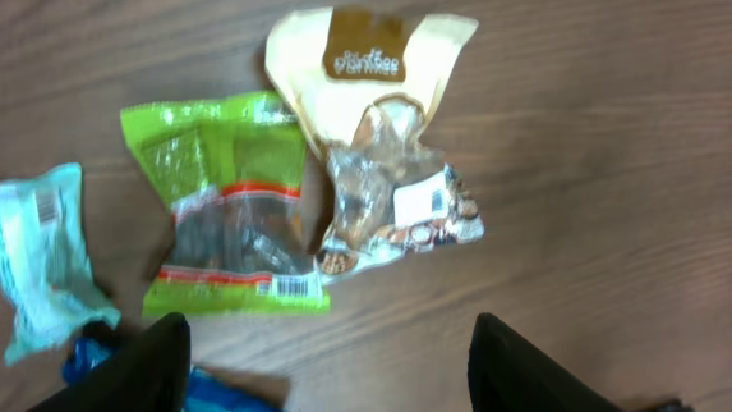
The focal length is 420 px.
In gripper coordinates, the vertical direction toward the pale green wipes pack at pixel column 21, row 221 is down.
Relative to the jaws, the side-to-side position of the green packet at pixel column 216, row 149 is 8.0 centimeters to the left.
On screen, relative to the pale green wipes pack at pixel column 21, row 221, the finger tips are lower.
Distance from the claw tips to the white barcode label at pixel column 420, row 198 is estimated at 26.2 centimeters.
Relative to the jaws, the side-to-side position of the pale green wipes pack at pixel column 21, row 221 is 20.5 centimeters to the left.
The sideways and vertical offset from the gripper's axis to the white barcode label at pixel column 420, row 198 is 8.0 centimeters to the right and 8.6 centimeters down.
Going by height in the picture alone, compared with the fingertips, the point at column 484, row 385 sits lower.
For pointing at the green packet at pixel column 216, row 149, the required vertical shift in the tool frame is down.
